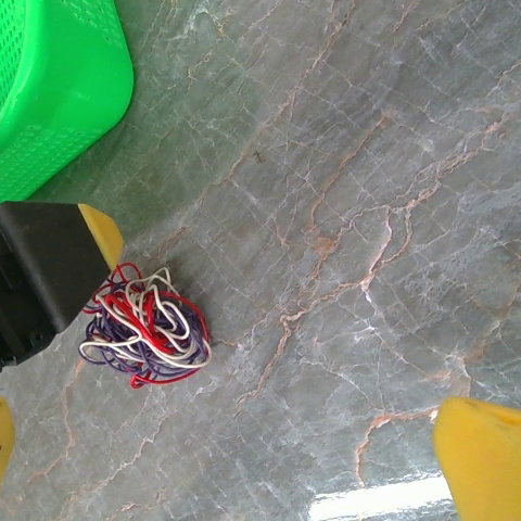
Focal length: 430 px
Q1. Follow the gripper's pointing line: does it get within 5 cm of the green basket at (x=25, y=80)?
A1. No

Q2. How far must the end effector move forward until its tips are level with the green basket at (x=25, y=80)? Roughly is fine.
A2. 15 cm forward.

